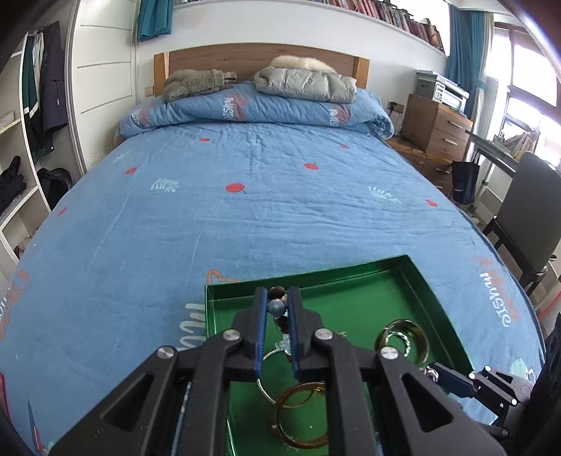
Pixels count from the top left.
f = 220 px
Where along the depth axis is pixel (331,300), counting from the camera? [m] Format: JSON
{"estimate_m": 0.267}
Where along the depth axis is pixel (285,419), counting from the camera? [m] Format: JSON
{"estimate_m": 0.156}
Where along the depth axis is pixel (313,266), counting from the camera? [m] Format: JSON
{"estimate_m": 0.314}
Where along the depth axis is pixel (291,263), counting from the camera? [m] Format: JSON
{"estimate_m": 0.317}
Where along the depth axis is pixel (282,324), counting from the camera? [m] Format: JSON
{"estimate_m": 0.114}
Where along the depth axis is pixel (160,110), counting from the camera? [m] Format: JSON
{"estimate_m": 0.857}
